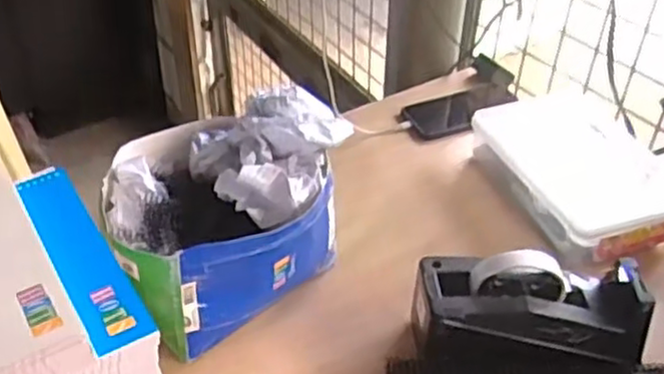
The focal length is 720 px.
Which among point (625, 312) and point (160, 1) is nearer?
point (625, 312)

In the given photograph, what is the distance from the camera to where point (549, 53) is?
3.578 feet

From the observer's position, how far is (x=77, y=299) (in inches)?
18.55

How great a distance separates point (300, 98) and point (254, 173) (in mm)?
101

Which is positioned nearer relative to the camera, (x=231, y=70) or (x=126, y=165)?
(x=126, y=165)

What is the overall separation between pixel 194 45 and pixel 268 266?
1765mm

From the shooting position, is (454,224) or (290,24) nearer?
(454,224)

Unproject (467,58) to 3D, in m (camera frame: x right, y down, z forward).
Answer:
(0.210, -0.203, 1.195)

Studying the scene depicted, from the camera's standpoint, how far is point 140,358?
467 millimetres

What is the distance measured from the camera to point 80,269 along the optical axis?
1.631 feet

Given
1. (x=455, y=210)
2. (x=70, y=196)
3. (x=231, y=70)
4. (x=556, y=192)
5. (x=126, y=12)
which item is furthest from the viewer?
(x=126, y=12)

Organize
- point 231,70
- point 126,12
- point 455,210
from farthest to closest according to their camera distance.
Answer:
point 126,12 → point 231,70 → point 455,210

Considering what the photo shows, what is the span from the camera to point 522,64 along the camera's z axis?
113.6 cm

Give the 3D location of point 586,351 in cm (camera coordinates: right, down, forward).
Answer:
(24.2, 15.9, 73.2)

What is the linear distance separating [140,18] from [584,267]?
2.074 metres

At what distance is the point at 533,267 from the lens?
2.256 feet

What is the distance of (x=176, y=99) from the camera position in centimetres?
270.5

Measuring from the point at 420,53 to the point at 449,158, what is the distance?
10.84 inches

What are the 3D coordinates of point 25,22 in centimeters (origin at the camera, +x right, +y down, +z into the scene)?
(-104.8, -56.5, 236.5)

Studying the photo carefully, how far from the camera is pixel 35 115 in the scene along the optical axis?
105.59 inches

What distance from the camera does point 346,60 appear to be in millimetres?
1480

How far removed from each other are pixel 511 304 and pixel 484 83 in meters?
0.548

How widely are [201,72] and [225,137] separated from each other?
1.694m
